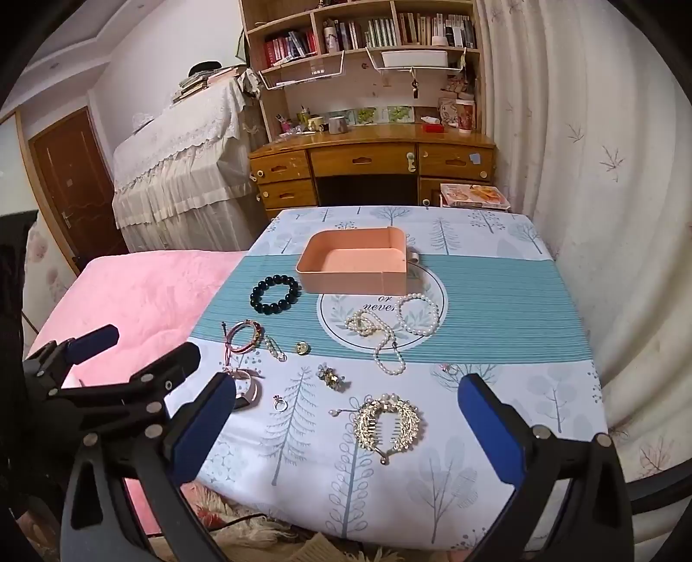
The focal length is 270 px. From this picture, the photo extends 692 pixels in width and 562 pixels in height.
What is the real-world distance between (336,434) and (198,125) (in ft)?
5.427

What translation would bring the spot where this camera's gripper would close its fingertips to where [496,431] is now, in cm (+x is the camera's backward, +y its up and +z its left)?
(5.5, -1.1, -5.2)

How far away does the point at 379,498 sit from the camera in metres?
0.213

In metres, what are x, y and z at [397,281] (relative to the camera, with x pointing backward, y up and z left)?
(-0.390, 0.025, -0.076)

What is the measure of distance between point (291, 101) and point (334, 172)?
75.8 centimetres

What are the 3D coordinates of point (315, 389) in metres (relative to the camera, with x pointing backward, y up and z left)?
(-0.318, -0.115, 0.039)

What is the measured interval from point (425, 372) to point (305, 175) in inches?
45.42

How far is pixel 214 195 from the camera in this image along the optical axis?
4.106 ft

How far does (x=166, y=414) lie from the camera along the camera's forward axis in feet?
0.254

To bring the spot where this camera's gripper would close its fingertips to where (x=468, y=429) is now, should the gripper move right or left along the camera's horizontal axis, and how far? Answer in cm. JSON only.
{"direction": "right", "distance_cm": 13.5}

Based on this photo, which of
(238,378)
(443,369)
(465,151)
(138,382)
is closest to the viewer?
(138,382)

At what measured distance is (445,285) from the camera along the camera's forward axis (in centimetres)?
41.2

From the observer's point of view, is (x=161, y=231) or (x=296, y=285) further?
(x=161, y=231)

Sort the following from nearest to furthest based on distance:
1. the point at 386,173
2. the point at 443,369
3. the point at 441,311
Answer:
the point at 443,369, the point at 441,311, the point at 386,173

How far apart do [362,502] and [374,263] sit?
38.0cm

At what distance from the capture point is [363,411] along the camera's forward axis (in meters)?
0.285

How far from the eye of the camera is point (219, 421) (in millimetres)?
89

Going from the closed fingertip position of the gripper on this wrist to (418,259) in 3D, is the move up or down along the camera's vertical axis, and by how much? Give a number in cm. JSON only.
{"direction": "up", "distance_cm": 10.1}

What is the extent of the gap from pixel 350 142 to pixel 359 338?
0.988 m

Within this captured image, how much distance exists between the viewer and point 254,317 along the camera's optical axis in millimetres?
424

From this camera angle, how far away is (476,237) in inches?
19.41

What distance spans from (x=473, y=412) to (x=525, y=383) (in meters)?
0.254

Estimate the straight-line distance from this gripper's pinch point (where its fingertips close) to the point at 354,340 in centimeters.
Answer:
23.7

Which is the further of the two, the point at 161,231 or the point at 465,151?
the point at 161,231

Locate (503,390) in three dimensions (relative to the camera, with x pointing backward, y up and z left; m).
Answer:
(-0.270, -0.114, -0.192)

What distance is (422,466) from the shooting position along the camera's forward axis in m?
0.230

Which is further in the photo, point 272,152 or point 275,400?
point 272,152
